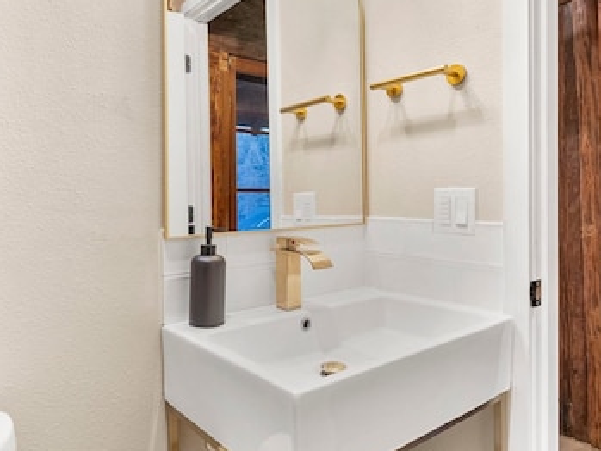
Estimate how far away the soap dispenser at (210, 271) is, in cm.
109.3
